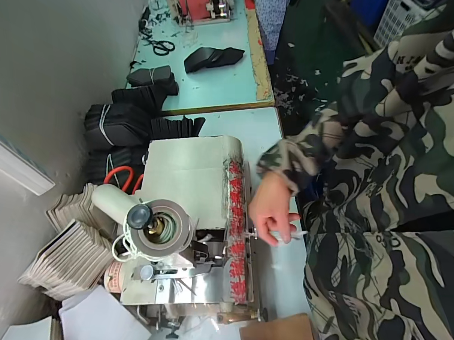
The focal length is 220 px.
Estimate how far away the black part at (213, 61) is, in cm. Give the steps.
Edges: (183, 62), (244, 50)
Physical size across the view ≈ 23.9 cm
Apparent size = √((244 − 183)² + (62 − 50)²) = 62 px
Depth = focal length × physical size / apparent size = 220 × 23.9 / 62 = 84.8 cm
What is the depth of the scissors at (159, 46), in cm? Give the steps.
Edges: (142, 39), (174, 44)
Physical size across the view ≈ 14.2 cm
Apparent size = √((174 − 142)² + (44 − 39)²) = 32 px
Depth = focal length × physical size / apparent size = 220 × 14.2 / 32 = 97.6 cm
